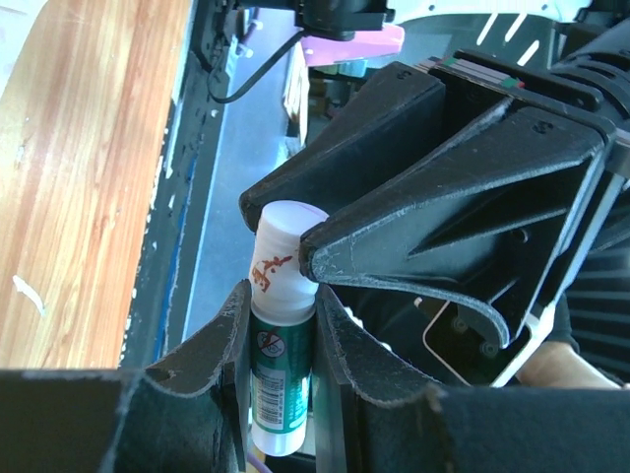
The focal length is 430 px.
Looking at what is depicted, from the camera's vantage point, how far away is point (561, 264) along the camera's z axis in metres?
0.162

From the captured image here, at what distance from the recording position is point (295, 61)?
77.6cm

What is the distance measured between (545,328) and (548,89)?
11.4cm

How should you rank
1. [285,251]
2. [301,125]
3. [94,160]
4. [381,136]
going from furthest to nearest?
[301,125] > [94,160] > [381,136] > [285,251]

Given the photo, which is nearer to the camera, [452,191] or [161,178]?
[452,191]

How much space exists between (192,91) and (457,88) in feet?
0.939

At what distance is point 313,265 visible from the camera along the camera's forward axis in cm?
10.2

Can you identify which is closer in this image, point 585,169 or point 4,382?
point 4,382

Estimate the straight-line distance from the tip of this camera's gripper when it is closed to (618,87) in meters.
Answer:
0.141

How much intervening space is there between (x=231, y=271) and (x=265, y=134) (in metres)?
0.230

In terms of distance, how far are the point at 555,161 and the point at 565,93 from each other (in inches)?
1.51

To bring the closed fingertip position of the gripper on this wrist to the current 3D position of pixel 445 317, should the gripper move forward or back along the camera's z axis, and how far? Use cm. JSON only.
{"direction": "forward", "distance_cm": 8.0}

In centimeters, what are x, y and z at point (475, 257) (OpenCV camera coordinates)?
(5.4, 0.7, 14.7)

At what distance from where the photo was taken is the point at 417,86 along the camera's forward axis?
13.8 cm

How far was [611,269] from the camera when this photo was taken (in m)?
3.130

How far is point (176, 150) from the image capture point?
1.169 feet

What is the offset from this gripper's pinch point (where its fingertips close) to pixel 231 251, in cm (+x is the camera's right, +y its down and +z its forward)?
(-10.4, 0.2, 43.1)

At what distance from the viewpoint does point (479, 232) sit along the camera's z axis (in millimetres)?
127

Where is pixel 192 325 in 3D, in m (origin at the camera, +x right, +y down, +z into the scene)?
(-0.136, 0.098, 0.461)

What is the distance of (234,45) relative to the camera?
1.439ft

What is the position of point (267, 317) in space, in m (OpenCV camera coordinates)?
(-0.013, 0.022, 0.116)

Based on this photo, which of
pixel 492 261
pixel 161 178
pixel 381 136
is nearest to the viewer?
pixel 381 136

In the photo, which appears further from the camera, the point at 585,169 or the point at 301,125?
the point at 301,125

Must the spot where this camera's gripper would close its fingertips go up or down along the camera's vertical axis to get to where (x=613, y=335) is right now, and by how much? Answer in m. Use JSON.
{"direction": "down", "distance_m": 0.658}

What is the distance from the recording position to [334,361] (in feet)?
0.285

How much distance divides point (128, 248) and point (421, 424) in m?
0.294

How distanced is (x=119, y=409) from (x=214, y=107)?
41.8cm
